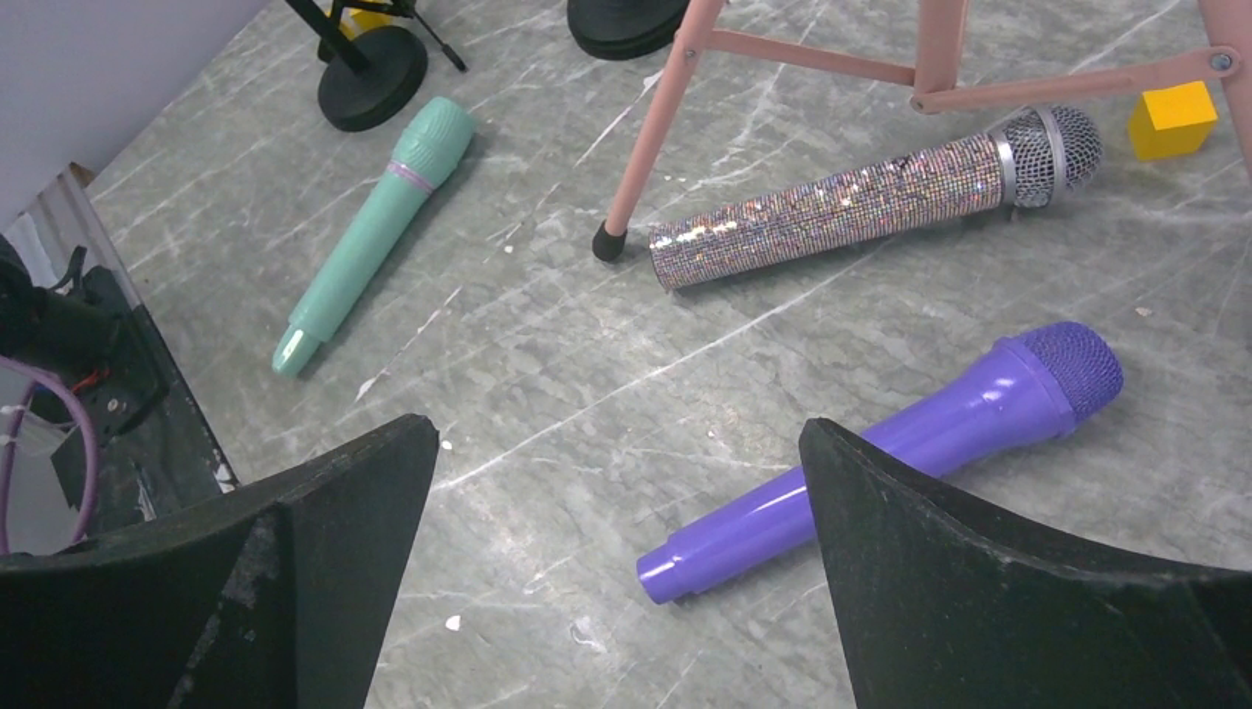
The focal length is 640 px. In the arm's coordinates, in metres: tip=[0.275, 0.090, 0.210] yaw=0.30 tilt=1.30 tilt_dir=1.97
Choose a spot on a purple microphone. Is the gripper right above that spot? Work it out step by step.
Purple microphone: pixel (1041, 383)
Going straight down, the gripper lands at: (749, 533)
Gap right in the image ~ 0.130 m
Gap up in the image ~ 0.053 m
Image right, in the arm's axes = (cos(yaw), sin(yaw)) = (cos(0.30), sin(0.30)) = (0.955, 0.296)
Image up, in the arm's axes = (-sin(yaw), cos(yaw)) = (-0.296, 0.955)
Move = gap right * image right + gap up * image up = 0.130 * (0.955, 0.296) + 0.053 * (-0.296, 0.955) = (0.108, 0.089) m
Goal = tip + move = (0.275, 0.090) + (0.108, 0.089) = (0.383, 0.179) m
Length of the move = sqrt(0.108**2 + 0.089**2) = 0.140 m
Lined up (within 0.02 m)? 0.140 >= 0.02, so no
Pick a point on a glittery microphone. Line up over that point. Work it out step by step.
Glittery microphone: pixel (1032, 158)
Going straight down, the gripper lands at: (749, 533)
Gap right in the image ~ 0.152 m
Gap up in the image ~ 0.166 m
Image right, in the arm's axes = (cos(yaw), sin(yaw)) = (cos(0.30), sin(0.30)) = (0.955, 0.296)
Image up, in the arm's axes = (-sin(yaw), cos(yaw)) = (-0.296, 0.955)
Move = gap right * image right + gap up * image up = 0.152 * (0.955, 0.296) + 0.166 * (-0.296, 0.955) = (0.096, 0.204) m
Goal = tip + move = (0.275, 0.090) + (0.096, 0.204) = (0.371, 0.294) m
Length of the move = sqrt(0.096**2 + 0.204**2) = 0.225 m
Lined up before moving (within 0.02 m)? 0.225 >= 0.02, so no
